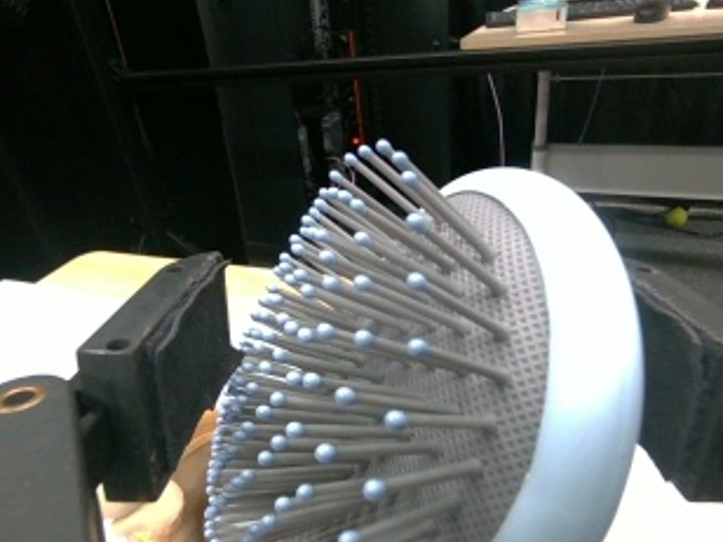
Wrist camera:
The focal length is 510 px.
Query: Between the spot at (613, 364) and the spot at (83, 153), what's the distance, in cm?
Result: Best guess: 153.5 cm.
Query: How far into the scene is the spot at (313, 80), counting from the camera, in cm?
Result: Roughly 104.3 cm.
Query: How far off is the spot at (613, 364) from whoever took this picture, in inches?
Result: The camera is 2.6 in from the spot at (613, 364).
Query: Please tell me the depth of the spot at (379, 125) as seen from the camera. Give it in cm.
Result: The spot at (379, 125) sits about 186.3 cm away.
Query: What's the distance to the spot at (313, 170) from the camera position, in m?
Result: Depth: 1.805 m.
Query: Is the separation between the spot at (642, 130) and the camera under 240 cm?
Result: yes
